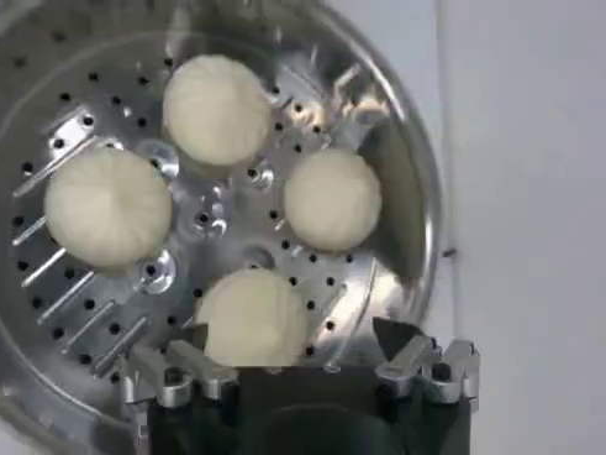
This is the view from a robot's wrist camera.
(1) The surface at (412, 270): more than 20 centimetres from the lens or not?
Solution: yes
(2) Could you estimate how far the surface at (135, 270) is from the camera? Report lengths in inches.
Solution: 10.3
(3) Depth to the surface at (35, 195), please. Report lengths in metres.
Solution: 0.248
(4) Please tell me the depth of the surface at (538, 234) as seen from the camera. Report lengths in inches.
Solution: 20.0
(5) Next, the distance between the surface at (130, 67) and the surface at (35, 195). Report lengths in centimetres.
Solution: 11.4
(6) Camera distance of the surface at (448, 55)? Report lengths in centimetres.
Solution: 57.5
